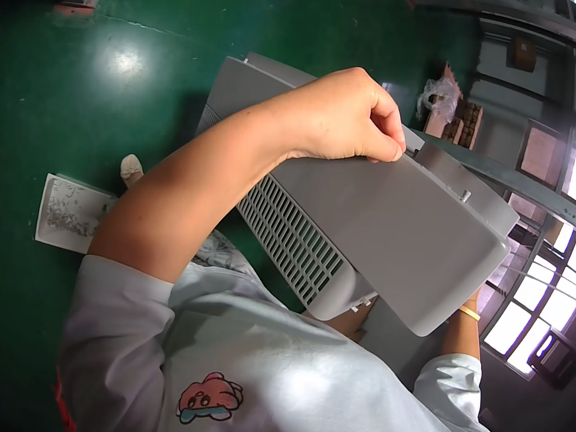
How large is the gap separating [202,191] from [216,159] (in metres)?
0.022

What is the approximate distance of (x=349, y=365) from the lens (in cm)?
22.2

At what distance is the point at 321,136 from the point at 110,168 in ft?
3.312

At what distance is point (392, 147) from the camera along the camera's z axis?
0.190 m

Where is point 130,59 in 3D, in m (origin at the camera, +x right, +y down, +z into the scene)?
(-0.610, -0.600, 0.719)

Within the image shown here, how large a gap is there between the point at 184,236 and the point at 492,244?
23.1cm

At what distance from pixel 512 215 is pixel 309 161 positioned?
22.4 centimetres

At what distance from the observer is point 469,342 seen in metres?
0.335

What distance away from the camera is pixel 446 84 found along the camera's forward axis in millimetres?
1896

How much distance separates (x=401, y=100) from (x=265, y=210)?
2335 millimetres

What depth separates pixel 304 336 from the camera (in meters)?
0.259

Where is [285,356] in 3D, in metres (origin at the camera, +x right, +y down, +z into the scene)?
(-0.003, 0.127, 0.208)

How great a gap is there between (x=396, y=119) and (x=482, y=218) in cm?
11.3

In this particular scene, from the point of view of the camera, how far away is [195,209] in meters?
0.163

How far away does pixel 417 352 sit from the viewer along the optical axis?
6.287 feet

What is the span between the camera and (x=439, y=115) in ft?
7.128

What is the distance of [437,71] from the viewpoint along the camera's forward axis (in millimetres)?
2091

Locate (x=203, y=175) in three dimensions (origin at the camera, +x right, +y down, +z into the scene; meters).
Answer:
(-0.053, -0.025, 0.154)
